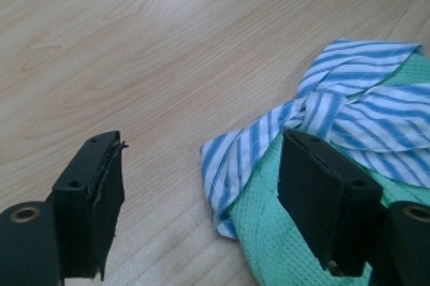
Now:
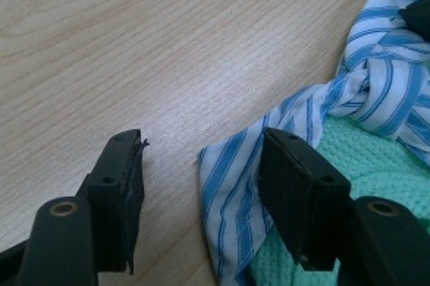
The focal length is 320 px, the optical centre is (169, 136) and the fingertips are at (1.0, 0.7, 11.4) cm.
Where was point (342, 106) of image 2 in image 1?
[292, 119]
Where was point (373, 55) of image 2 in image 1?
[316, 90]
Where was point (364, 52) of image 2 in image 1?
[310, 87]
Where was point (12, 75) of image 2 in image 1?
[95, 111]
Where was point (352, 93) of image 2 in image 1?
[297, 111]
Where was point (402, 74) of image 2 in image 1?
[327, 100]
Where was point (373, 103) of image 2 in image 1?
[309, 117]
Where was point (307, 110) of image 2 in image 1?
[268, 120]
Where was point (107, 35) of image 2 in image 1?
[151, 87]
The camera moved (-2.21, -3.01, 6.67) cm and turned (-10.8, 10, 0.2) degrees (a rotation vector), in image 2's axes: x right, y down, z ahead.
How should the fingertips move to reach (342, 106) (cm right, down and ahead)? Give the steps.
Same point in image 1: (292, 119)
Lens distortion: small
Corrected for the turn = (292, 119) rotated by (10.8, -10, -0.2) degrees = (233, 59)
Parallax in x = 233 − 342 = -109 px
Pixels from centre = 233 − 169 = 64 px
Depth = (focal length × move right − pixels from centre × move ahead) / parallax = (320 × (-2.21) − 64 × 6.67) / (-109) = (-707.2 − 426.88) / (-109) = -1134.08 / (-109) = 10.4 cm
Right of the camera = (x − centre x) × depth / focal length = (342 − 169) × 10.4 / 320 = 5.6 cm
Down from the camera = (y − centre y) × depth / focal length = (106 − 136) × 10.4 / 320 = -1.0 cm
From the fingertips = (right, down, depth) − fingertips = (5.6, -1.0, 10.4) − (1.0, 0.7, 11.4) = (4.6, -1.7, -1.0) cm
Would the fingertips close on that exact spot? no
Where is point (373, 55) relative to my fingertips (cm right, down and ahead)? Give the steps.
Same point in image 1: (316, 90)
Lens distortion: small
Corrected for the turn = (316, 90) rotated by (10.8, -10, -0.2) degrees = (257, 30)
Parallax in x = 257 − 373 = -116 px
Pixels from centre = 257 − 169 = 88 px
Depth = (focal length × move right − pixels from centre × move ahead) / parallax = (320 × (-2.21) − 88 × 6.67) / (-116) = (-707.2 − 586.96) / (-116) = -1294.16 / (-116) = 11.2 cm
Right of the camera ≈ 7.3 cm
Down from the camera ≈ -2.9 cm
From the fingertips = (right, down, depth) − fingertips = (7.3, -2.9, 11.2) − (1.0, 0.7, 11.4) = (6.3, -3.6, -0.2) cm
Would the fingertips close on that exact spot? no
